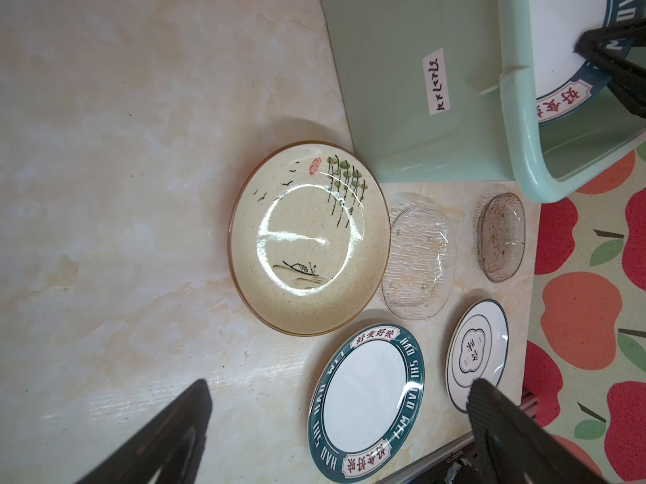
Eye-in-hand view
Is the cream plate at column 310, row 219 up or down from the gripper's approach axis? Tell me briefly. Move the gripper down.
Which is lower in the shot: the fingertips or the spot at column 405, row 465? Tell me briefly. The spot at column 405, row 465 is lower in the shot.
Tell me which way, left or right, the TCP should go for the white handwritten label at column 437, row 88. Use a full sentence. Compared with the jaws, the white handwritten label at column 437, row 88 is off to the right.
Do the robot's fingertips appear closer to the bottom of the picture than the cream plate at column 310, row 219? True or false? True.
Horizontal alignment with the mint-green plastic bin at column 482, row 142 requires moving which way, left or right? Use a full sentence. Aligning the TCP with the mint-green plastic bin at column 482, row 142 requires a shift to the right.
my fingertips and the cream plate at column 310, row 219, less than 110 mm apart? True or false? false
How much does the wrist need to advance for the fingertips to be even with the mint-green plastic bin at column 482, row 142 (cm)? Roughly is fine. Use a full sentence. The axial distance from the jaws to the mint-green plastic bin at column 482, row 142 is 13 cm.
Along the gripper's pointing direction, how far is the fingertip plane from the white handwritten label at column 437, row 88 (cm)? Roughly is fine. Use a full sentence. Measured along the approach axis, the fingertips are short of the white handwritten label at column 437, row 88 by 16 cm.
